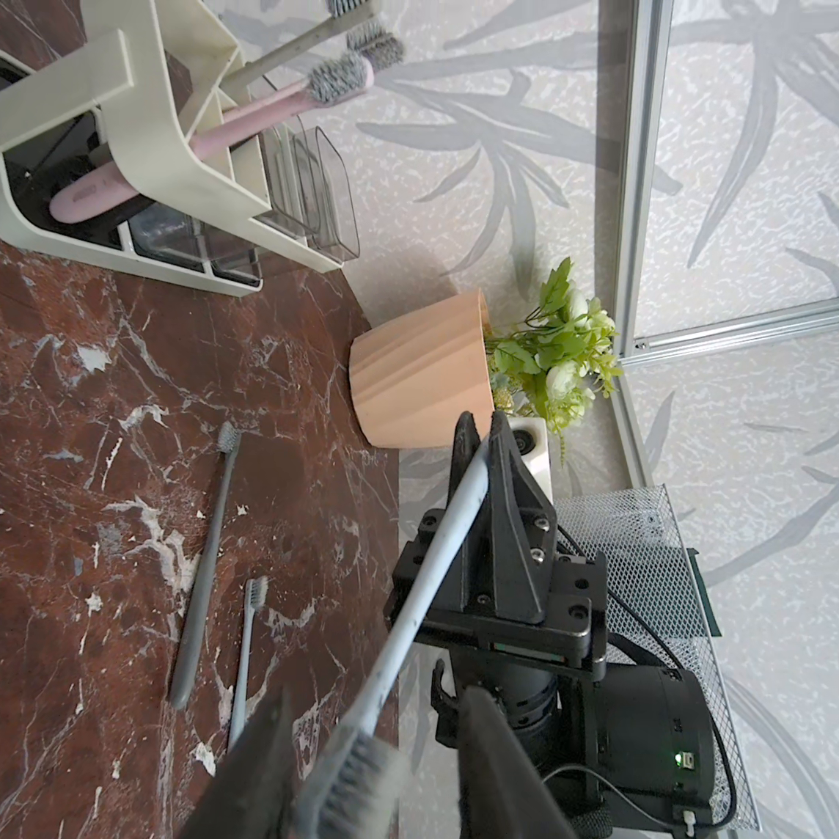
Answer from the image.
Which way is the grey toothbrush seen at column 228, row 438 from the gripper, left or right?
=> Left.
With 0.6 m more along my pointing direction, would I still be short of the grey toothbrush seen at column 228, row 438?
=> No.
